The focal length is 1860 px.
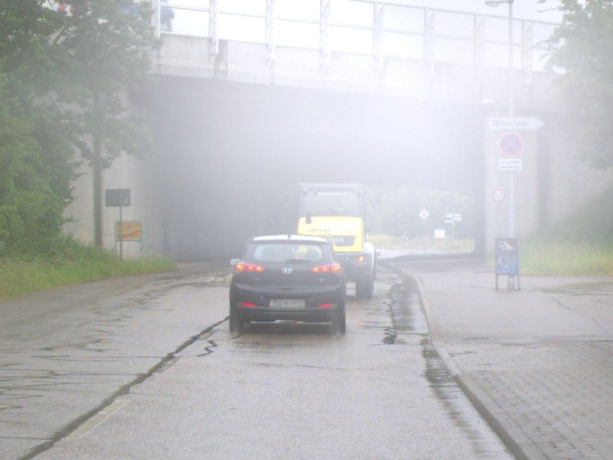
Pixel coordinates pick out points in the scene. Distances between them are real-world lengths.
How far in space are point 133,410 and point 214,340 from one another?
940 cm

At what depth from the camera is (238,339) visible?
24.7 meters

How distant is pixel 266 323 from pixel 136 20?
35.4m

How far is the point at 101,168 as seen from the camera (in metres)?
57.4

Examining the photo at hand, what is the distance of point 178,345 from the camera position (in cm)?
2310

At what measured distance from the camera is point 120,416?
14.6 m

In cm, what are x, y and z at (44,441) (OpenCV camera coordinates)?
(-182, 147, 1294)

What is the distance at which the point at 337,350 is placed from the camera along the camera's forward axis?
74.8ft

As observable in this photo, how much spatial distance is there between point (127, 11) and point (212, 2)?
14411 millimetres

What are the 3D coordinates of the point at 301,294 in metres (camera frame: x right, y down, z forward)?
(-0.07, 0.92, 26.52)

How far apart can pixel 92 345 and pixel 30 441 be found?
1015 cm

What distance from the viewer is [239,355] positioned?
845 inches

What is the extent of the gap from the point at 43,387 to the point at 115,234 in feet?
179

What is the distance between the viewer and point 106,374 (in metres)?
18.5

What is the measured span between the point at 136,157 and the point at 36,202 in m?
22.3

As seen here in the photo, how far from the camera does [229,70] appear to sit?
7293cm

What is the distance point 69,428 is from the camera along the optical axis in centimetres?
1371

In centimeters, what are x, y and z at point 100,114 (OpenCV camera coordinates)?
(-678, -378, 6139)
